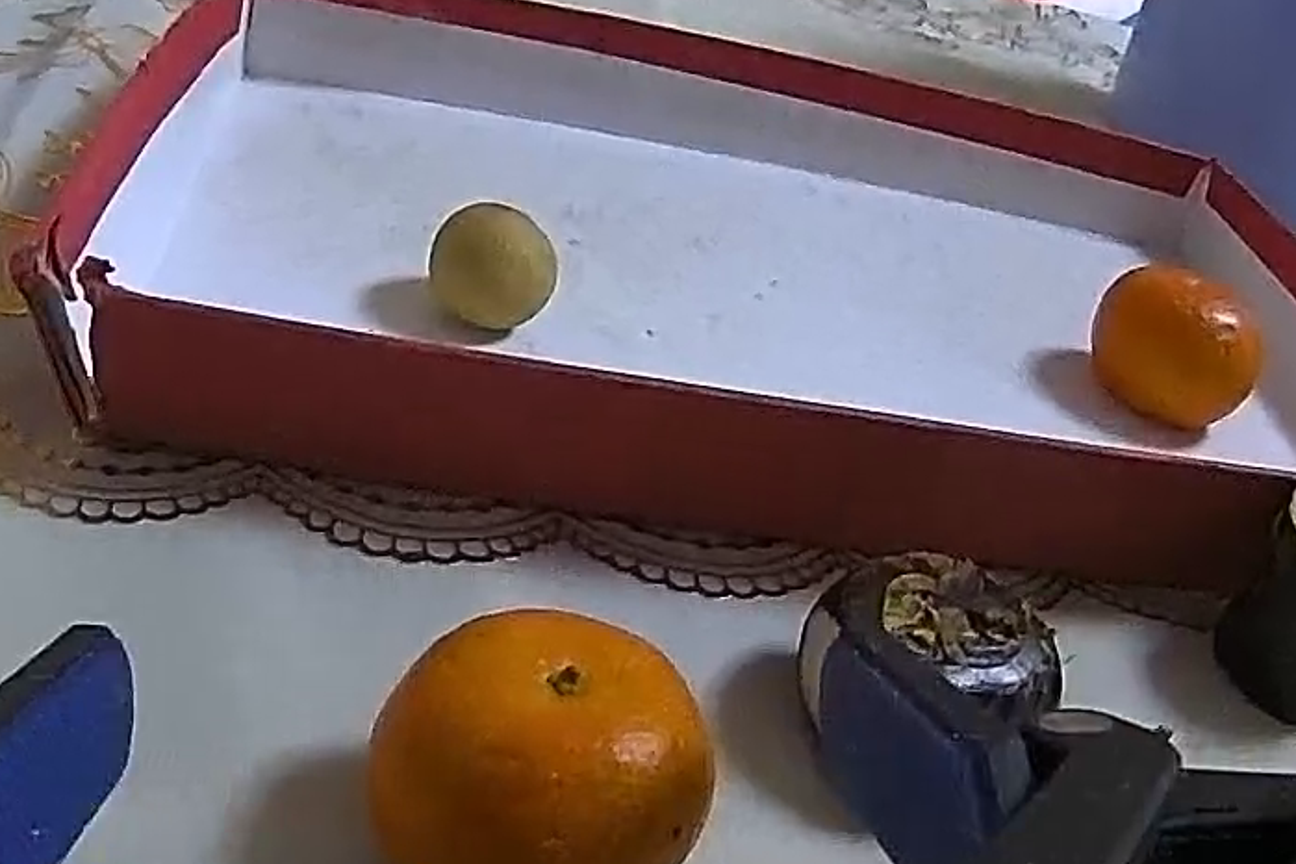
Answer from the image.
Between the orange at (538,761) and the small beige fruit at (495,275), the tinier object in reality is the small beige fruit.
Pushing the small beige fruit at (495,275) to the orange at (538,761) moves it, in depth from the camera, closer
Compared with the orange at (538,761), the red tray at (816,325) is, in distance from the camera, farther.
Which way the red tray at (816,325) moves to reach the small beige fruit at (495,275), left or right in the image: left.
